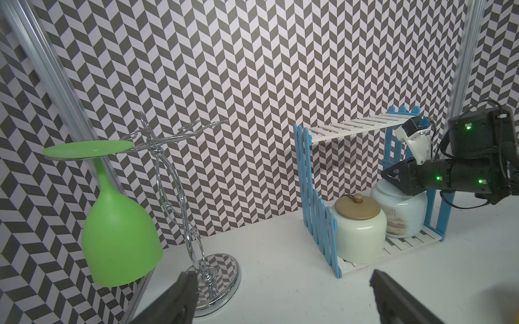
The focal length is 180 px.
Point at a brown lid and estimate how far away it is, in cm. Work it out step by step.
Location: (359, 207)
Edge pixels: (355, 219), (359, 193)
Apparent size = √((359 - 355)² + (219 - 193)²) = 26 px
Real size ≈ 6.0 cm
Distance = focal length × real size / apparent size = 180 × 6.0 / 26 = 41.5 cm
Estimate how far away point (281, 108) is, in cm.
55.3
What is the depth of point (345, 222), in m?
0.40
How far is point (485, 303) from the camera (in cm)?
31.8
